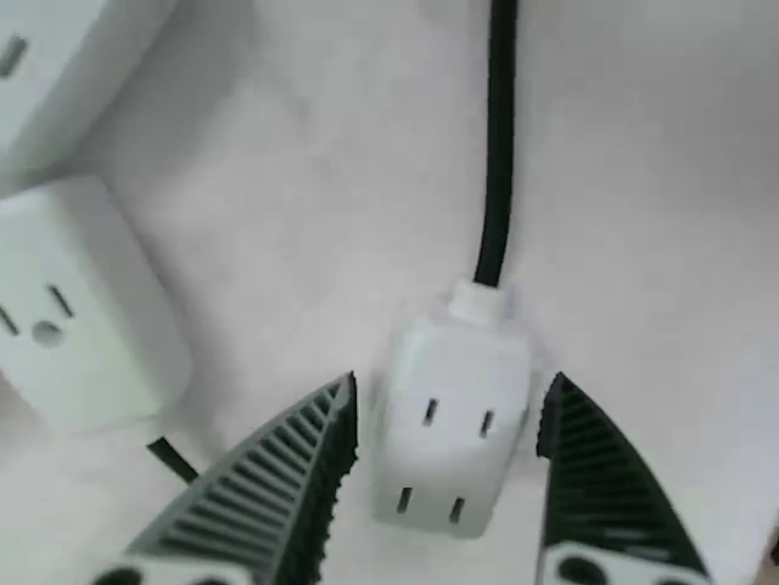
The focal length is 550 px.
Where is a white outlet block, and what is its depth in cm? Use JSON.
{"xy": [449, 432], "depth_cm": 12.4}
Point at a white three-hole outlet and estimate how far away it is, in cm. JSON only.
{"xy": [61, 322], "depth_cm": 11.6}
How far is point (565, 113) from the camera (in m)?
0.113
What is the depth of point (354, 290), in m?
0.130
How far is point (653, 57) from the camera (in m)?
0.109
